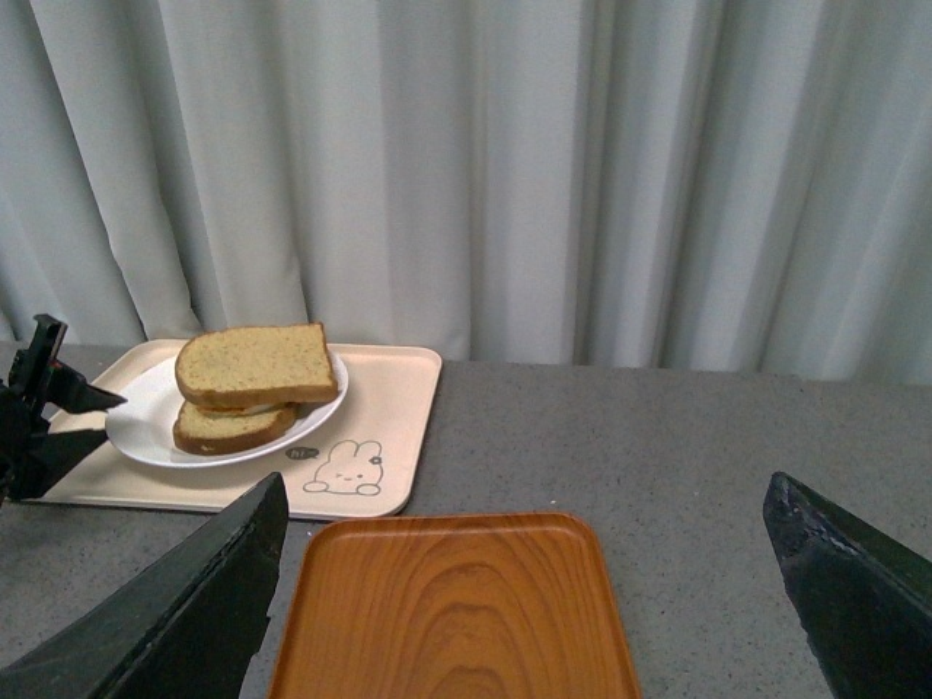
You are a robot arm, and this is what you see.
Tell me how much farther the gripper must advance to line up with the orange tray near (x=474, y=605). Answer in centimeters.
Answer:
18.5cm
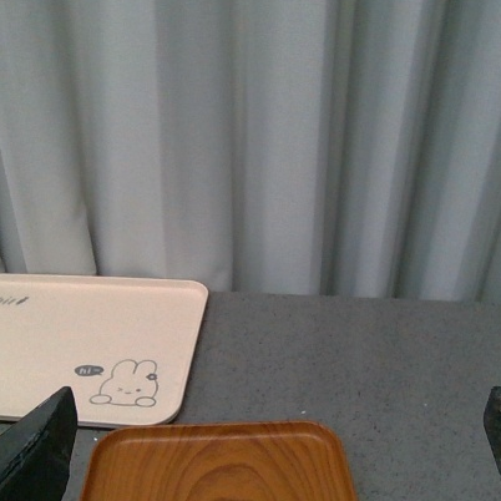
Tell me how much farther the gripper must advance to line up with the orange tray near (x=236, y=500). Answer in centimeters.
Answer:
18.5cm
